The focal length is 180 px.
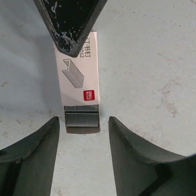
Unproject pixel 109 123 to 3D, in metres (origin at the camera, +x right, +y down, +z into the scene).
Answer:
(0.009, 0.020, 0.138)

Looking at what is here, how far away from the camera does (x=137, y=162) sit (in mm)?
68

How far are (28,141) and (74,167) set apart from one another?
106 millimetres

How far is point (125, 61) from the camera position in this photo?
0.143m

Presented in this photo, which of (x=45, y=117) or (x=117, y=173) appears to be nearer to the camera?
(x=117, y=173)

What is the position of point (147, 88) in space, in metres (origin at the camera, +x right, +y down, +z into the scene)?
(0.041, -0.008, 0.151)

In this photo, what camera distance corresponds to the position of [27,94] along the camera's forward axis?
5.93 inches

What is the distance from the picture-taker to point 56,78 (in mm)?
146

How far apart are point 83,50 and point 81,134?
81 millimetres

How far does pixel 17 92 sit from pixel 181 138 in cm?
15.6

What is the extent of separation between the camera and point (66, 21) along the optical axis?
0.092 m

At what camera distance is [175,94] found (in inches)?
6.07

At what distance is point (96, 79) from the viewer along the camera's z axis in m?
0.131

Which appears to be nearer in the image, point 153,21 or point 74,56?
point 74,56

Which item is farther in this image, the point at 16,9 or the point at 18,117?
the point at 18,117

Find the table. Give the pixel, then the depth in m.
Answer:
(178, 81), 0.150 m

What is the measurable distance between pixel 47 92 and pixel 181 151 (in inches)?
5.52

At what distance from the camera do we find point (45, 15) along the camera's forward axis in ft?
0.296
